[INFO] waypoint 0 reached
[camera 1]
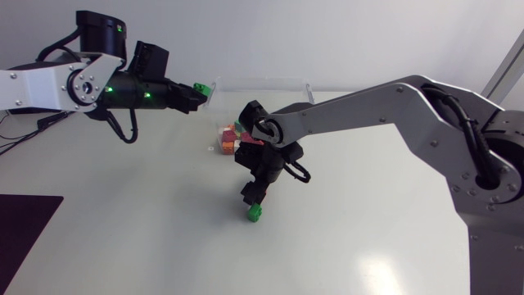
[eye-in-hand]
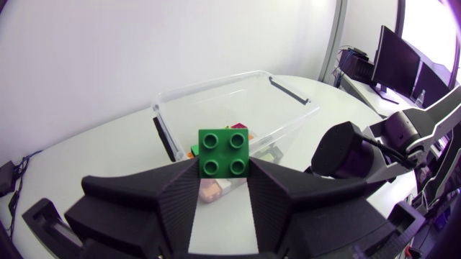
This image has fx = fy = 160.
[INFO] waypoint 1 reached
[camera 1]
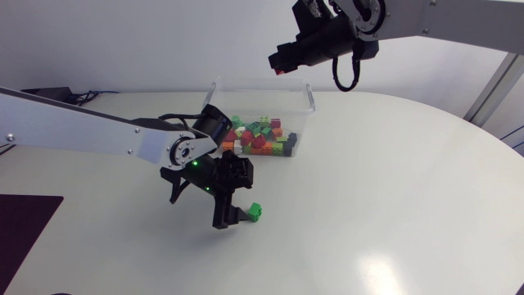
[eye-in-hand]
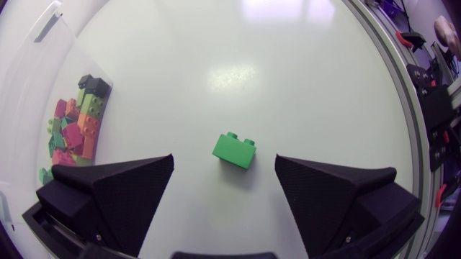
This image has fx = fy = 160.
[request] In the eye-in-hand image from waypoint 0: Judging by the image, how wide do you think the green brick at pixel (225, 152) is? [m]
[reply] 0.031m
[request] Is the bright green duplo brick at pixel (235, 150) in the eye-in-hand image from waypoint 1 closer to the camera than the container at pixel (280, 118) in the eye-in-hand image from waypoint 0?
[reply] yep
